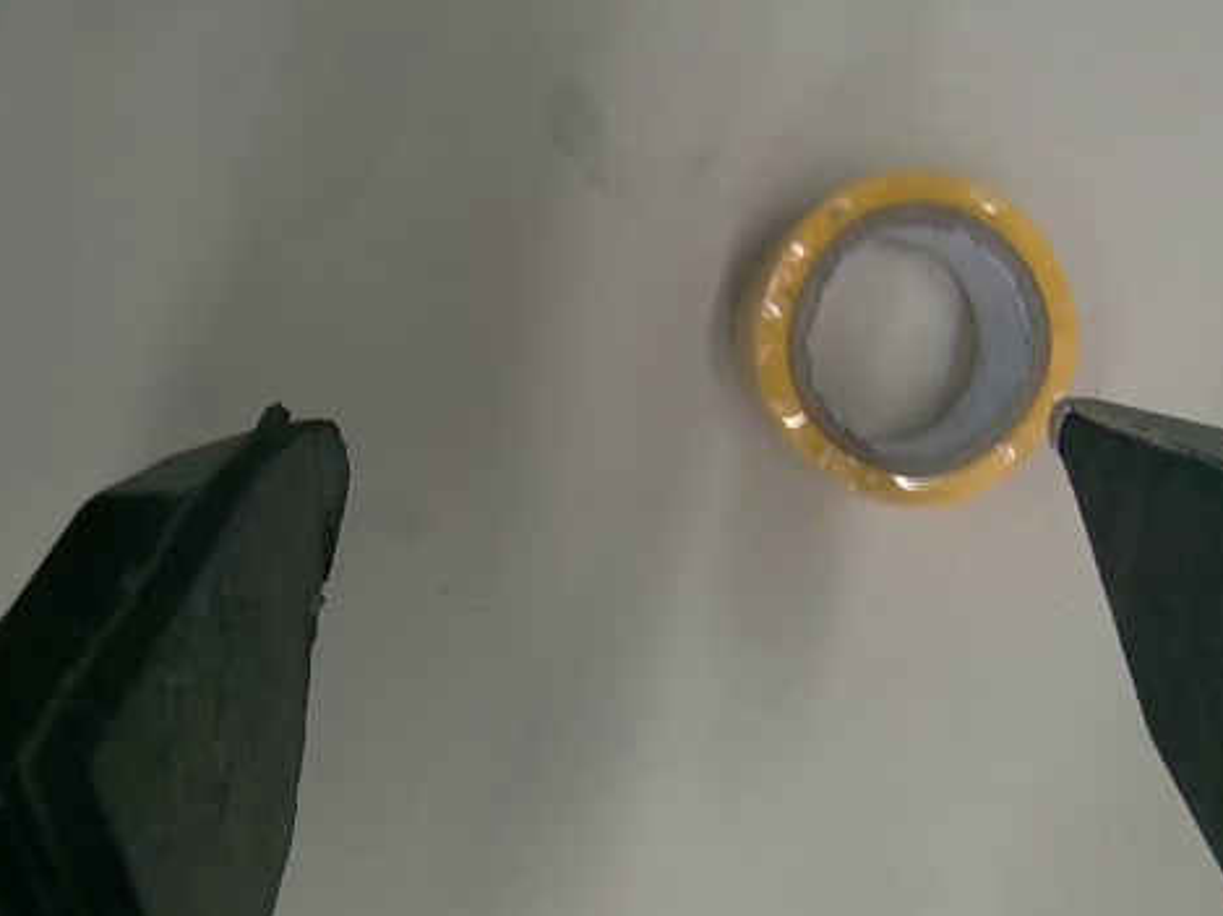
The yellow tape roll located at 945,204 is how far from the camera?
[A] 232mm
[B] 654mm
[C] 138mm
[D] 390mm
[C] 138mm
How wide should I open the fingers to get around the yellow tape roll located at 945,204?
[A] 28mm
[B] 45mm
[B] 45mm
